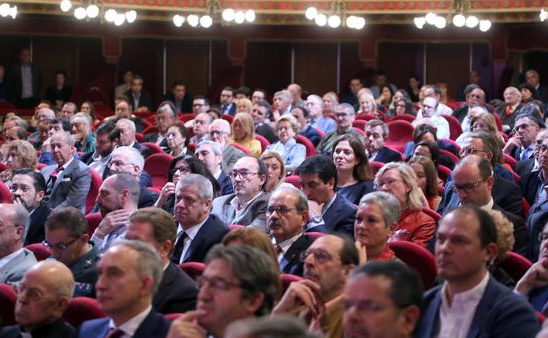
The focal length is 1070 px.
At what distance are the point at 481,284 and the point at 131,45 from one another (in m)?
13.4

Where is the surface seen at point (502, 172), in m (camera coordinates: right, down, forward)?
(1.41, 0.02, 6.59)

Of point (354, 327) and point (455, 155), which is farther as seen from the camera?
point (455, 155)

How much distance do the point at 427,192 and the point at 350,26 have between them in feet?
27.1

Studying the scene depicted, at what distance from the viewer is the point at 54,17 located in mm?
15836

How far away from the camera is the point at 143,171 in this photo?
765cm

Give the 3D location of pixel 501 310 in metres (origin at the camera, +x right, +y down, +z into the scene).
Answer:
(0.72, 0.45, 3.37)

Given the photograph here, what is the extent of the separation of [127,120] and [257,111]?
2.60m

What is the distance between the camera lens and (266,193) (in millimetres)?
6199

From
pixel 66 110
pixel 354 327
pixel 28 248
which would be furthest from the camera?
pixel 66 110

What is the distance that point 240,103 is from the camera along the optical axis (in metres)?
10.8

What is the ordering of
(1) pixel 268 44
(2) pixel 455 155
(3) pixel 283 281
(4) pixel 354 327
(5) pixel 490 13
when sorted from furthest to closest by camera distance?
(1) pixel 268 44 > (5) pixel 490 13 > (2) pixel 455 155 > (3) pixel 283 281 > (4) pixel 354 327

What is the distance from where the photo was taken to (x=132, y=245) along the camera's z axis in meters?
3.66

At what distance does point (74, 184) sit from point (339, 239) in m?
3.71

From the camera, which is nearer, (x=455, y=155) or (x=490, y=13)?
(x=455, y=155)

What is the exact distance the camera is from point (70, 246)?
15.6 feet

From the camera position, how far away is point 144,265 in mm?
3594

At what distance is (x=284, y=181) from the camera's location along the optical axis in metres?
6.65

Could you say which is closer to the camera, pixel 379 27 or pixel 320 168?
pixel 320 168

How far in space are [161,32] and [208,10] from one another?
2121 millimetres

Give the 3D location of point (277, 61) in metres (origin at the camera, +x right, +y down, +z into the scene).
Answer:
(0.05, -1.67, 16.65)

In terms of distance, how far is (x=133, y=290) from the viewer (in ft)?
11.7

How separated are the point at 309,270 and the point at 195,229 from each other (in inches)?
59.8
